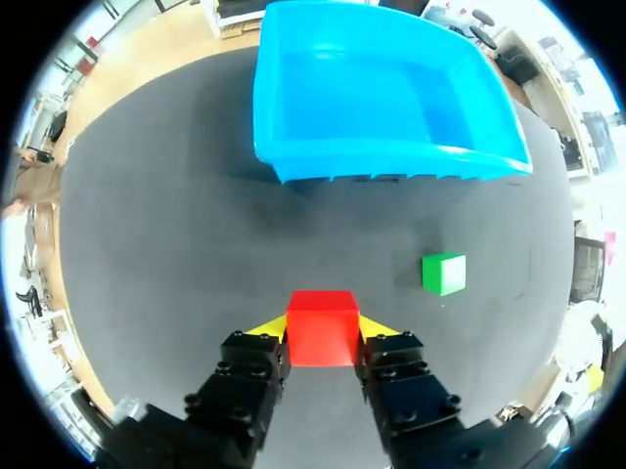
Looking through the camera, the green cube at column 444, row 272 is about 13.9 cm away.
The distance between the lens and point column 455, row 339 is 17.3 cm.
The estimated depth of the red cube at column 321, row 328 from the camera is 8.5 cm.
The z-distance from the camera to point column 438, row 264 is 14.2 cm.
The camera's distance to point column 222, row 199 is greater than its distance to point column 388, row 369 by 8.6 cm.
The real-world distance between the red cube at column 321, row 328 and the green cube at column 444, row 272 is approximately 11.0 cm.
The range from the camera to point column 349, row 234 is 15.8 cm.
